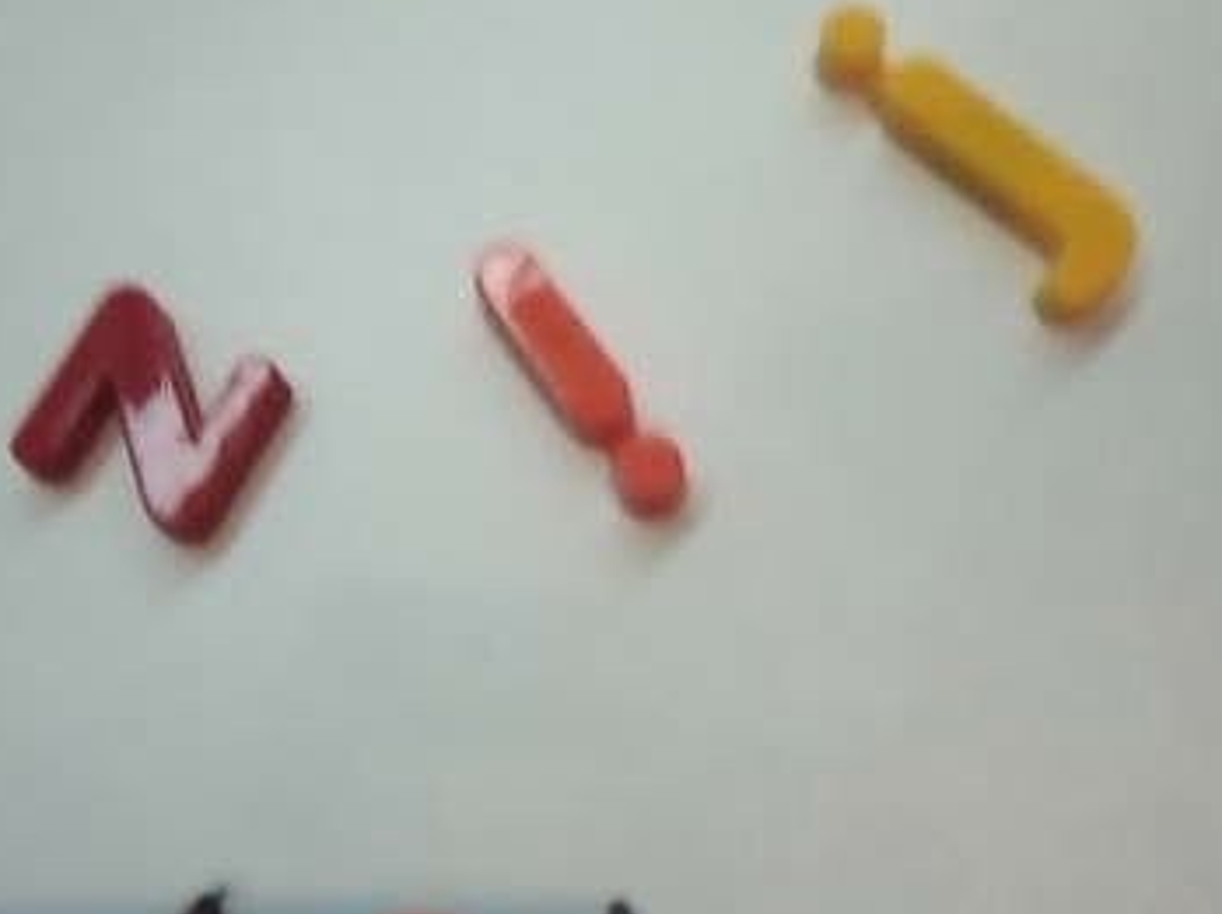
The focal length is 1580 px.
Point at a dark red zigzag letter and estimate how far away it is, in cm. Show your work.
Position in the image: (194, 457)
Endpoints: (61, 367), (248, 471)
Span in pixels = sqrt((248 - 61)**2 + (471 - 367)**2) = 214 px
Actual span ~ 2.3 cm
Distance from the camera = focal length * actual span / span in pixels = 1580 * 2.3 / 214 = 17.0 cm
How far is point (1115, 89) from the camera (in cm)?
17.1
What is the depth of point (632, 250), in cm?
17.0
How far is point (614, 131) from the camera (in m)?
0.17
